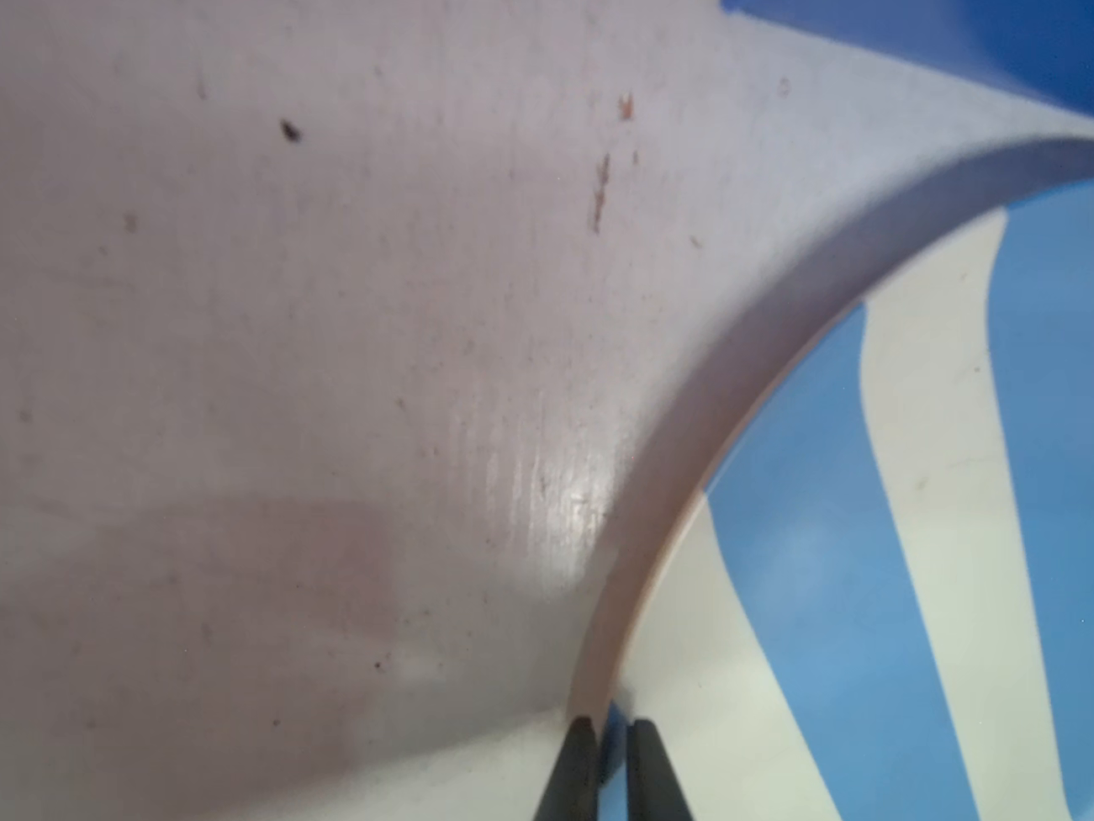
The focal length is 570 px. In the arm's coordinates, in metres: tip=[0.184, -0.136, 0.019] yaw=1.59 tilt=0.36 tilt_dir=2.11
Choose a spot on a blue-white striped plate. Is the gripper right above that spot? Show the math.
Blue-white striped plate: pixel (969, 588)
Going straight down, the gripper lands at: (583, 700)
Gap right in the image ~ 0.082 m
Gap up in the image ~ 0.012 m
Image right, in the arm's axes = (cos(yaw), sin(yaw)) = (cos(1.59), sin(1.59)) = (-0.019, 1.000)
Image up, in the arm's axes = (-sin(yaw), cos(yaw)) = (-1.000, -0.019)
Move = gap right * image right + gap up * image up = 0.082 * (-0.019, 1.000) + 0.012 * (-1.000, -0.019) = (-0.014, 0.082) m
Target = tip + move = (0.184, -0.136) + (-0.014, 0.082) = (0.170, -0.054) m
Distance to move = sqrt((-0.014)**2 + 0.082**2) = 0.083 m
Lined up (within 0.02 m)? 0.083 >= 0.02, so no
